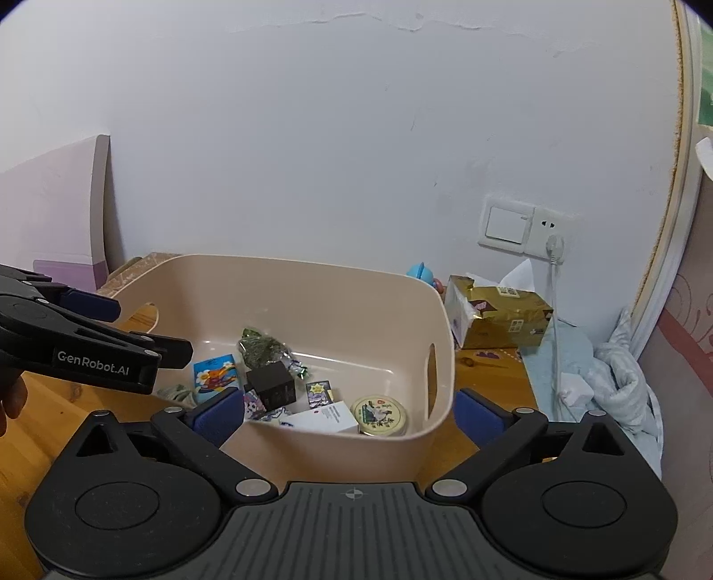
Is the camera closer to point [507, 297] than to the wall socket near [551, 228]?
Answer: Yes.
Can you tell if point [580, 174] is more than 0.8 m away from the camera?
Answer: No.
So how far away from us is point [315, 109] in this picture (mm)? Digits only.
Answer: 462
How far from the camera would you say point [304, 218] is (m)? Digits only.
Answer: 0.564
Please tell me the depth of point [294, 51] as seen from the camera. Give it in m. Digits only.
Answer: 0.410
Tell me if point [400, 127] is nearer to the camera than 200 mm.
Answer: No.
